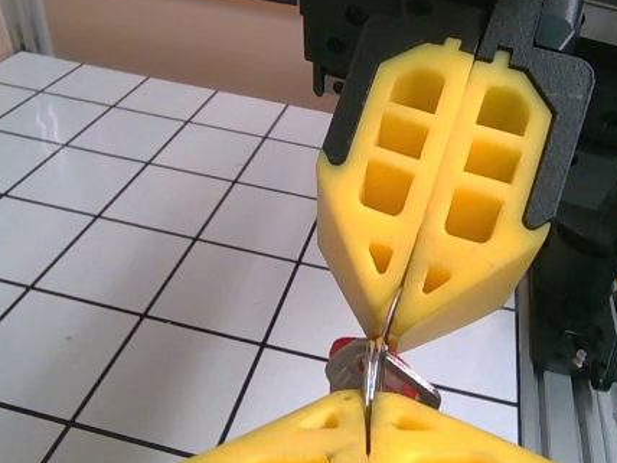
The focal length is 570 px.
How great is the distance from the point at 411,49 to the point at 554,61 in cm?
3.1

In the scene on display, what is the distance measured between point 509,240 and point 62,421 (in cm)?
36.9

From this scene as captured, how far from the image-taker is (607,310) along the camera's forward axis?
0.475m

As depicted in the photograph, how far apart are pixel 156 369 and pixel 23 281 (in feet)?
0.492

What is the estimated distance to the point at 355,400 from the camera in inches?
3.42

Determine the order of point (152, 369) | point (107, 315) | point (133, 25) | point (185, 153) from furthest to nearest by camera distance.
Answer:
point (133, 25)
point (185, 153)
point (107, 315)
point (152, 369)

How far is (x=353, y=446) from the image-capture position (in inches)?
2.89

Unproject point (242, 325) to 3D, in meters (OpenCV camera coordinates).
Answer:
(-0.052, 0.075, 0.467)

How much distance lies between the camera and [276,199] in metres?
0.600

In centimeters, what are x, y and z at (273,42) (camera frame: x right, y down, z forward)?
(-4.8, -26.2, 78.8)

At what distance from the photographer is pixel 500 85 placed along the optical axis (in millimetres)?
121

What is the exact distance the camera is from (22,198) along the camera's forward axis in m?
0.576

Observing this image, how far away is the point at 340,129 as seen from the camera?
0.404 feet

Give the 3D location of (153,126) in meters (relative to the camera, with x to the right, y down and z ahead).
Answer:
(-0.185, -0.127, 0.699)

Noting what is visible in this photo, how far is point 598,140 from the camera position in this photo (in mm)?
158

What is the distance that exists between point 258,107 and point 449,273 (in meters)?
0.669

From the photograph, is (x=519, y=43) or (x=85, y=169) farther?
(x=85, y=169)

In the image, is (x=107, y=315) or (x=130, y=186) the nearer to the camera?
(x=107, y=315)

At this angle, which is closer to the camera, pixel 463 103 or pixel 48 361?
pixel 463 103

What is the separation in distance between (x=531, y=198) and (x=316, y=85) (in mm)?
97

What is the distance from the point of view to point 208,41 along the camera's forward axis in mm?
813

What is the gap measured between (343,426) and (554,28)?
9.8 cm

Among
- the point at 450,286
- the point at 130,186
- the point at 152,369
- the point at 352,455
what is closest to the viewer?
the point at 352,455
